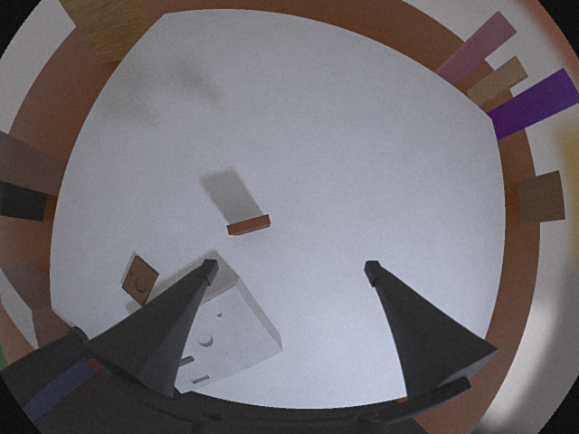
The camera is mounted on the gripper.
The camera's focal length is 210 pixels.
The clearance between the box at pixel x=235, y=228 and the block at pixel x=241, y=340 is 68 mm.
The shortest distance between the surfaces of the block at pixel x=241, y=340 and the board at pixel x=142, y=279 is 42 mm.
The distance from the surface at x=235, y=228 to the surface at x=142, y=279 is 228 mm.
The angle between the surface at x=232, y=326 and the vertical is 90 degrees.
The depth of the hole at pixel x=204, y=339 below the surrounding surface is 6 mm.
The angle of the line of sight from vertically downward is 9 degrees.
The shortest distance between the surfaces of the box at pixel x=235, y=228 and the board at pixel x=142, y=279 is 163 mm.
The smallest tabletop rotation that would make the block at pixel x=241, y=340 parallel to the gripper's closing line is 32 degrees.
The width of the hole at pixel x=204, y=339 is 27 mm.
